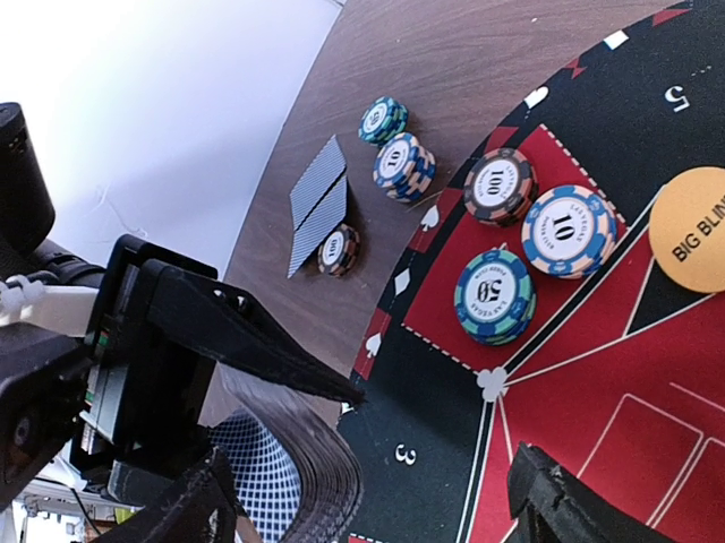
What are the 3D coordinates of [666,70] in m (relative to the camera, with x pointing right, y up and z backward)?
(0.138, 0.092, -0.124)

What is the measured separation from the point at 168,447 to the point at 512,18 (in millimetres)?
319

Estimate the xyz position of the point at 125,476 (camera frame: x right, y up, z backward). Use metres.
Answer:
(-0.086, -0.074, -0.104)

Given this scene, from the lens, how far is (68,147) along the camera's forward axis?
413mm

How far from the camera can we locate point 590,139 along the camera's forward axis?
0.153m

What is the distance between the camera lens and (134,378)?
0.113m

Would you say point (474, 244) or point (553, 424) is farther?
point (474, 244)

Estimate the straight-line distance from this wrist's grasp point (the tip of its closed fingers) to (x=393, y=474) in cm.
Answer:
11.1

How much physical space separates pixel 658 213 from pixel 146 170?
582mm

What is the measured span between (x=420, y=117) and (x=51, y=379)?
26.8 centimetres

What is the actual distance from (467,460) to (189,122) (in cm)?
55.2

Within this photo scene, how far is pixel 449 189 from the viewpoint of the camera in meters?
0.220

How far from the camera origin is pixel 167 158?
0.496 metres

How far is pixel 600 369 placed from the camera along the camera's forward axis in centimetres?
12.5

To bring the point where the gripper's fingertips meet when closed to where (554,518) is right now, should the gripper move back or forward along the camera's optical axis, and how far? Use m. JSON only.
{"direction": "back", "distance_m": 0.028}

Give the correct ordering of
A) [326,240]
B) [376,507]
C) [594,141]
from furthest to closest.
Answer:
[326,240], [376,507], [594,141]

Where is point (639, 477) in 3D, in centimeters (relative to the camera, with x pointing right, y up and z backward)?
(9.6, -7.4, -9.8)

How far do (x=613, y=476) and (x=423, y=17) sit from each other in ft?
1.245

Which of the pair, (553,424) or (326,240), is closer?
(553,424)

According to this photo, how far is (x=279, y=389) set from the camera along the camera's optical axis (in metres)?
0.119

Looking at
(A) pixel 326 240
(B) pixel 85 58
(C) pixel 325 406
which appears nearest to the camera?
(C) pixel 325 406

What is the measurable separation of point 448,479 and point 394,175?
176mm

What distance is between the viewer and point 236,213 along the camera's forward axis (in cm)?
56.9

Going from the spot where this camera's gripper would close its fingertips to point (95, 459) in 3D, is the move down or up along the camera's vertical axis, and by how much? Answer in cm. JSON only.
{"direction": "down", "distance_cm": 2.2}

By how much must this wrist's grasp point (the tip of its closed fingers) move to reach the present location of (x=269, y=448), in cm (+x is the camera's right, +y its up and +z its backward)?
(-3.4, -0.3, -2.0)

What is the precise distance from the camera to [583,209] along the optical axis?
13.9 cm
